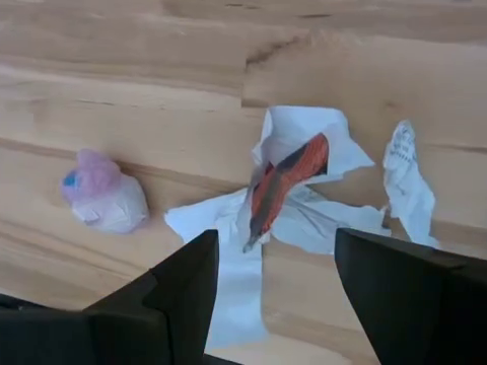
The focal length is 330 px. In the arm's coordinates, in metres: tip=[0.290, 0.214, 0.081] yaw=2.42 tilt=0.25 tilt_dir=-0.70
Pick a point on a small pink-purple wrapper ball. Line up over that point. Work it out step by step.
Small pink-purple wrapper ball: pixel (101, 191)
Spot straight below the gripper: (302, 165)
Gap right in the image ≈ -0.110 m
Gap up in the image ≈ -0.014 m
Image right, in the arm's axes = (cos(yaw), sin(yaw)) = (cos(2.42), sin(2.42)) = (-0.751, 0.661)
Image up, in the arm's axes = (-sin(yaw), cos(yaw)) = (-0.661, -0.751)
Move = gap right * image right + gap up * image up = -0.110 * (-0.751, 0.661) + (-0.014) * (-0.661, -0.751) = (0.092, -0.062) m
Goal = tip + move = (0.290, 0.214) + (0.092, -0.062) = (0.382, 0.152) m
Distance to move = sqrt(0.092^2 + (-0.062)^2) = 0.111 m
Already lined up (within 0.02 m)? 0.111 >= 0.02, so no
